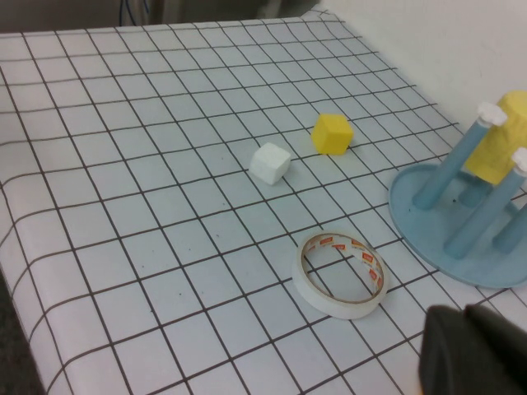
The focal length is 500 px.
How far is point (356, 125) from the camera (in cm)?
65.7
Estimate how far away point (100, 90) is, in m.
0.57
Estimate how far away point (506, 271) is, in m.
0.53
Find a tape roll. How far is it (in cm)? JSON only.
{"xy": [338, 308], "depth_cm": 43.2}
